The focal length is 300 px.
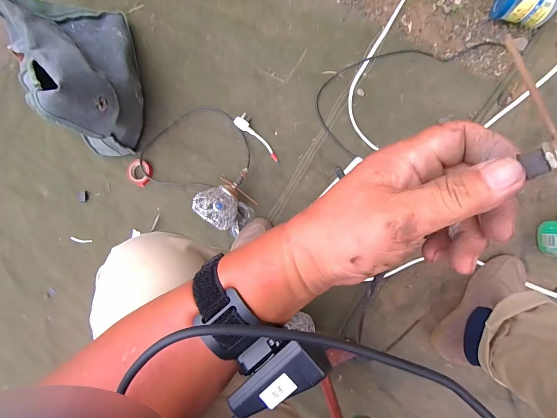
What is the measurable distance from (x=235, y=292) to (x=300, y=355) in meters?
0.057

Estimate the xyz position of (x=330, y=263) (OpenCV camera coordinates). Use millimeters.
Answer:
(30, 32, 175)

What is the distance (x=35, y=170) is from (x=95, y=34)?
39.6cm

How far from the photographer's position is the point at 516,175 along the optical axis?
0.438 ft

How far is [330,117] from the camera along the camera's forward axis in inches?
28.20

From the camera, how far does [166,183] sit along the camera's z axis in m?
0.761

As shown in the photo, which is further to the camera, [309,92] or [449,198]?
[309,92]

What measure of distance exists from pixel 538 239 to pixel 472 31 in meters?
0.485

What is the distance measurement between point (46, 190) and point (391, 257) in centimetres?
93.9

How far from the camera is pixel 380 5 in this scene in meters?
0.721

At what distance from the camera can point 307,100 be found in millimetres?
728

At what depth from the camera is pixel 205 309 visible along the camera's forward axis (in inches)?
7.67

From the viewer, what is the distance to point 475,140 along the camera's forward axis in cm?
16.7

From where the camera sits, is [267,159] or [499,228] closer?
[499,228]

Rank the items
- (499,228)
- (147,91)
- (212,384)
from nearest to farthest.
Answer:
1. (499,228)
2. (212,384)
3. (147,91)

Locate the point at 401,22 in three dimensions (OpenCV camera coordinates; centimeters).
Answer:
(29.2, -44.2, 71.1)

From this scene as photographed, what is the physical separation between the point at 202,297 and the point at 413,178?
15.0 centimetres

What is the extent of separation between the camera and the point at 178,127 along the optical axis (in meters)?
0.758

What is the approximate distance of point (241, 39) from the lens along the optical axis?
76.0cm

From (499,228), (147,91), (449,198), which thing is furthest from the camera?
(147,91)

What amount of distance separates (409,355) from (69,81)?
849 millimetres

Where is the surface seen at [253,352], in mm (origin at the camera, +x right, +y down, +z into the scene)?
(-17, 97, 203)

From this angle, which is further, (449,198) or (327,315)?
(327,315)
